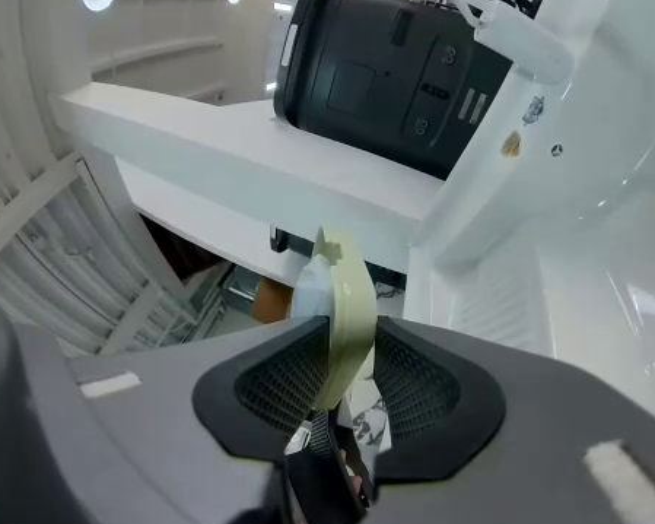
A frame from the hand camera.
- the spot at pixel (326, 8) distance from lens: 38.9 cm
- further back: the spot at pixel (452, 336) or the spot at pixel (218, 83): the spot at pixel (218, 83)
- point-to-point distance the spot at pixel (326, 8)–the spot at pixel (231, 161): 55.3 cm
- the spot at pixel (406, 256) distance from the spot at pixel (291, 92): 62.1 cm
